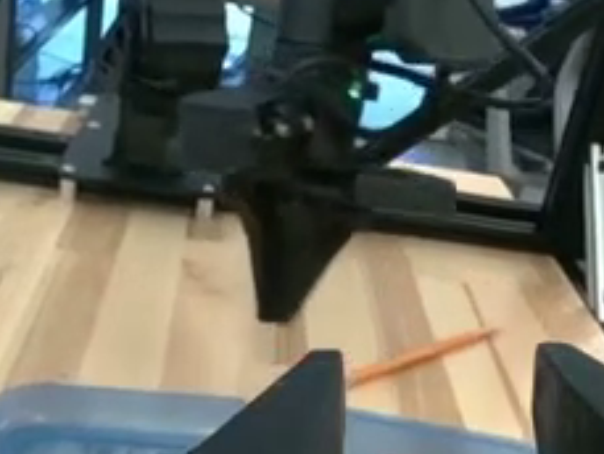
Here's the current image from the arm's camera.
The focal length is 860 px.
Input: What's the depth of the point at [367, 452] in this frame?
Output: About 424 millimeters.
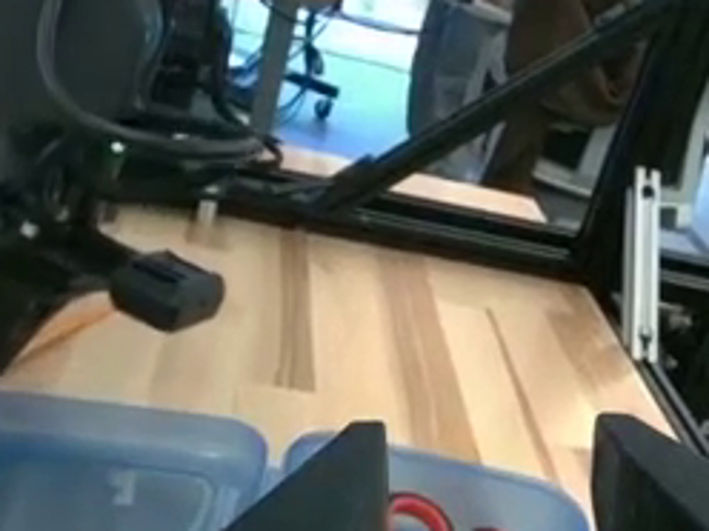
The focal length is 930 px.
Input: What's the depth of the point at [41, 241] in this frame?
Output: About 396 millimeters.
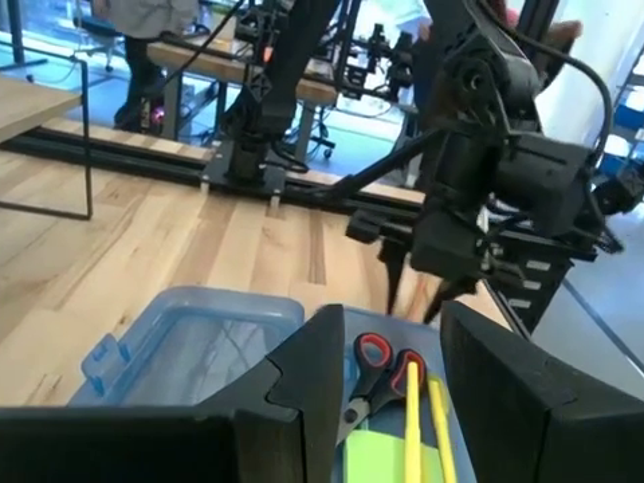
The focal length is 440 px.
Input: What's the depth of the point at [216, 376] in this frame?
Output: About 362 millimeters.
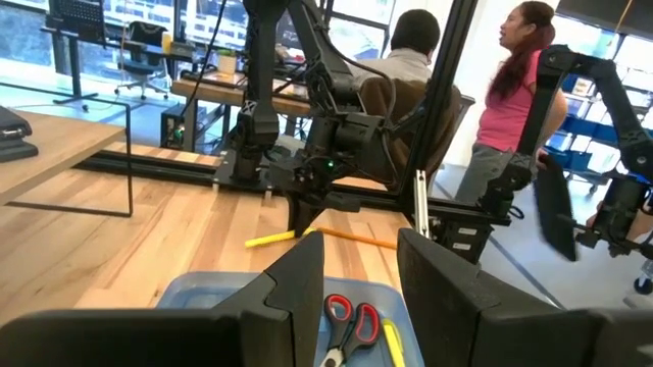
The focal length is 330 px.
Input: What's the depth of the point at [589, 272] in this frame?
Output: About 2619 millimeters.
